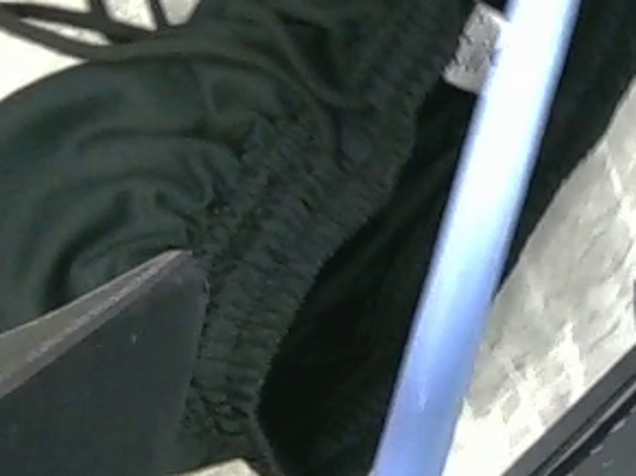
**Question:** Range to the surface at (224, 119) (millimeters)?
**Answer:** 299 mm.

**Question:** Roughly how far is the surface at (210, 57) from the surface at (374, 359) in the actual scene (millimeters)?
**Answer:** 125 mm.

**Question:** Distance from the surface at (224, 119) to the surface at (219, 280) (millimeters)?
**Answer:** 58 mm.

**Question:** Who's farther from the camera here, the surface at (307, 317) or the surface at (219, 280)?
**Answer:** The surface at (307, 317).

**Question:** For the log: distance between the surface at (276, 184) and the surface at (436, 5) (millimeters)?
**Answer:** 79 mm.

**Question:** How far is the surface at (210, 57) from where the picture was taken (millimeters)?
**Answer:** 300 mm.

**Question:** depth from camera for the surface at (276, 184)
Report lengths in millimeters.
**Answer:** 288 mm.

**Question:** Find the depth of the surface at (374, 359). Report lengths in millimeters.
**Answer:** 327 mm.

